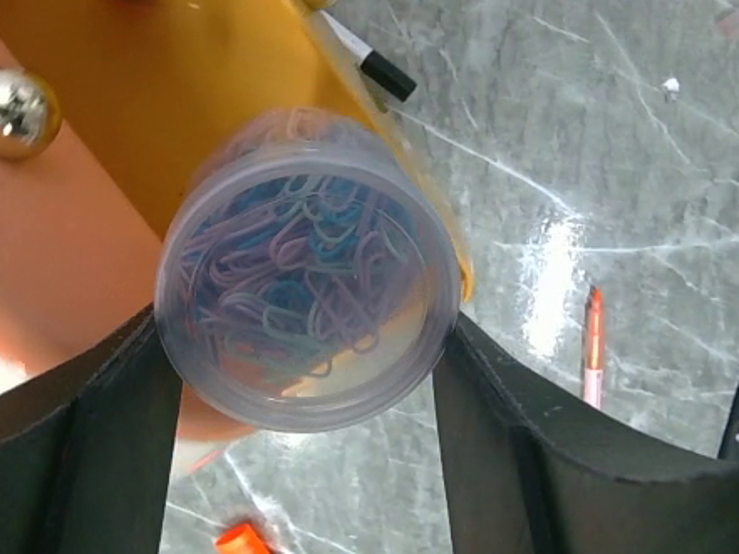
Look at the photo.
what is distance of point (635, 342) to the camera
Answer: approximately 0.379 meters
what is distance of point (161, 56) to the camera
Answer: approximately 0.255 meters
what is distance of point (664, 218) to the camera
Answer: approximately 0.360 meters
